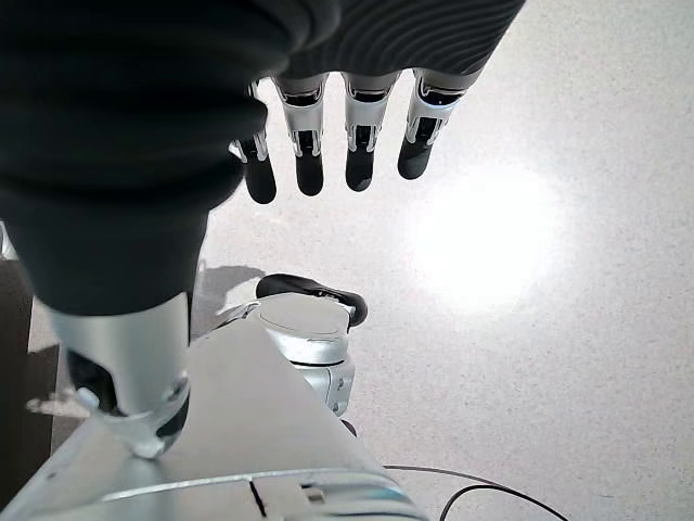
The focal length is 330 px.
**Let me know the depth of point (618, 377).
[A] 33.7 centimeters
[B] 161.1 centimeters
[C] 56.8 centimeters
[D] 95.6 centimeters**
[C] 56.8 centimeters

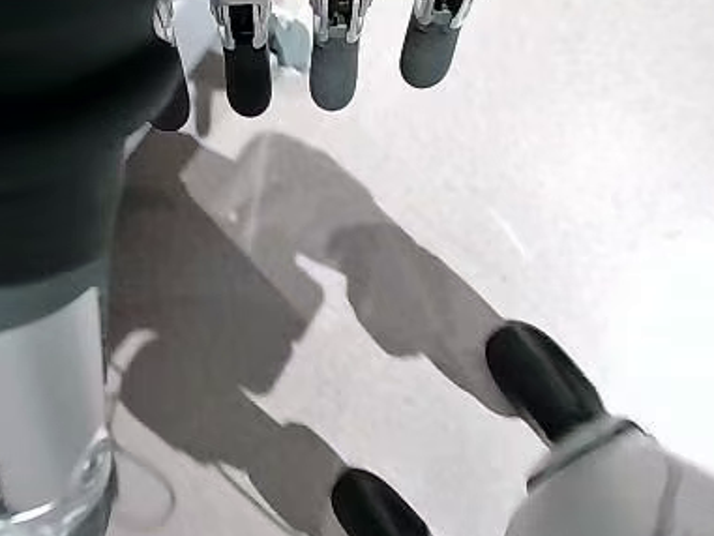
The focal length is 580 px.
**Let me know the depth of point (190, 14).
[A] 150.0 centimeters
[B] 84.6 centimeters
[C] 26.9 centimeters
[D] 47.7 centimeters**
[D] 47.7 centimeters

